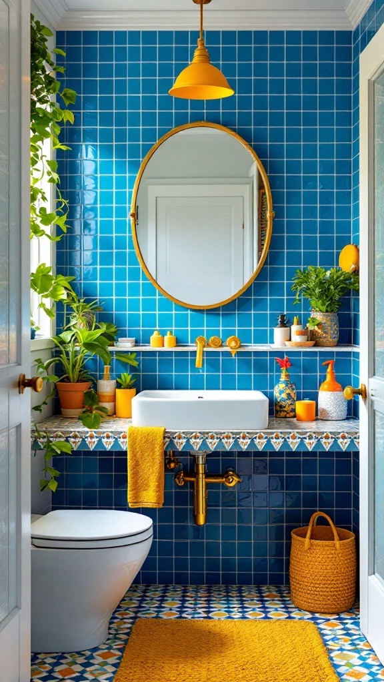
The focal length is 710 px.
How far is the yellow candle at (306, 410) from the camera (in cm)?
326.0
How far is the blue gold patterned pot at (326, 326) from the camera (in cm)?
337.3
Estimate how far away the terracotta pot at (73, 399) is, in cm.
333.2
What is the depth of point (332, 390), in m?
3.266
